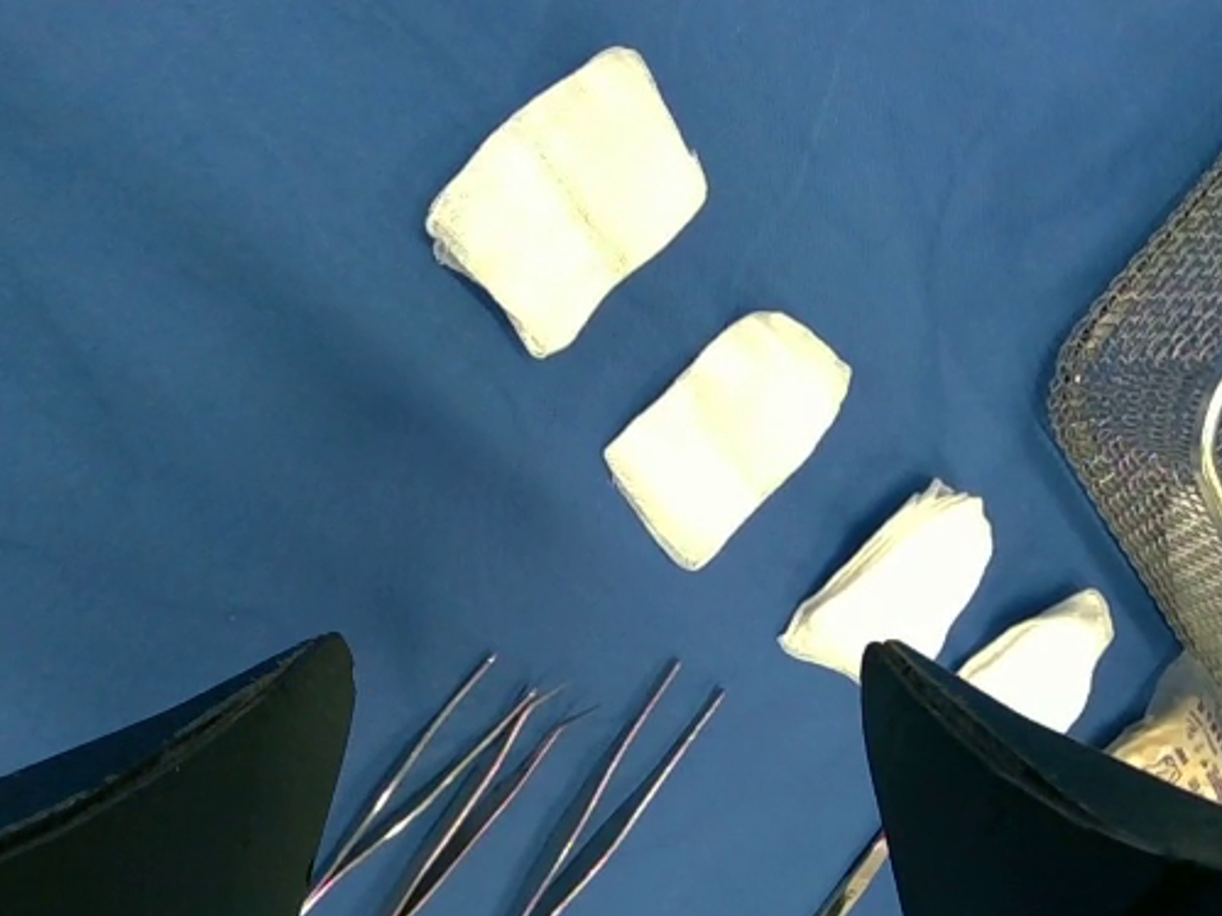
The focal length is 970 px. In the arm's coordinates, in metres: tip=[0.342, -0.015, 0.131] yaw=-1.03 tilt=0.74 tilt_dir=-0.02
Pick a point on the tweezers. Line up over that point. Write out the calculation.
Tweezers: at (557, 880)
Spot straight below the gripper: (437, 503)
Gap right in the picture: about 0.031 m
Gap up in the picture: about -0.123 m
Picture right, in the arm's axes = (cos(yaw), sin(yaw)) = (cos(-1.03), sin(-1.03)) = (0.515, -0.857)
Picture up, in the arm's axes = (-sin(yaw), cos(yaw)) = (0.857, 0.515)
Move = gap right * picture right + gap up * picture up = 0.031 * (0.515, -0.857) + (-0.123) * (0.857, 0.515) = (-0.089, -0.090) m
Goal = tip + move = (0.342, -0.015) + (-0.089, -0.090) = (0.253, -0.105) m
Length of the move = sqrt((-0.089)^2 + (-0.090)^2) = 0.127 m
Lined up before moving (within 0.02 m)? 0.127 >= 0.02, so no
